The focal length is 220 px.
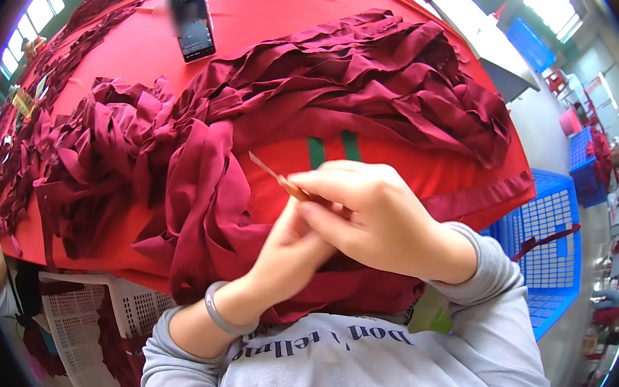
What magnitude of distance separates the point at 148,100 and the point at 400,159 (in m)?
0.407

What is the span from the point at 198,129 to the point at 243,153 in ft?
0.263

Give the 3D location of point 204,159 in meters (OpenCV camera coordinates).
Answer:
(-0.119, -0.039, 0.231)

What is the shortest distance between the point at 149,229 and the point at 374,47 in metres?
0.490

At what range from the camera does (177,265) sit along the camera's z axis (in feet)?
0.706

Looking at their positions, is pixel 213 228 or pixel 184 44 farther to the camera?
pixel 184 44

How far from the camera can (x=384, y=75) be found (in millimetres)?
356

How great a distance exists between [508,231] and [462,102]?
1.337 metres

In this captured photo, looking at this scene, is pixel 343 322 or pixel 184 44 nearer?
pixel 343 322

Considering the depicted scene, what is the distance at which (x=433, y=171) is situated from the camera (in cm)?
30.9

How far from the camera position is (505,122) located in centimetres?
30.7

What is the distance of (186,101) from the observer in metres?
0.288

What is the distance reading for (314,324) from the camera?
25.6 cm

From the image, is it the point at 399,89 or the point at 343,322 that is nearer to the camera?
the point at 343,322

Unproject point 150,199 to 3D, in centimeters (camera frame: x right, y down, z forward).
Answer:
(-21.8, 0.7, 24.9)

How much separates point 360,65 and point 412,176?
0.637 feet

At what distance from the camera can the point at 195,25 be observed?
29.6 cm

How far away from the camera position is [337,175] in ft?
0.490

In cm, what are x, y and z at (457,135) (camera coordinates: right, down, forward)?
(26.0, -10.4, 32.2)

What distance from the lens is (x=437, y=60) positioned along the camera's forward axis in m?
0.384

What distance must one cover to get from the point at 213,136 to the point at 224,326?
210 mm
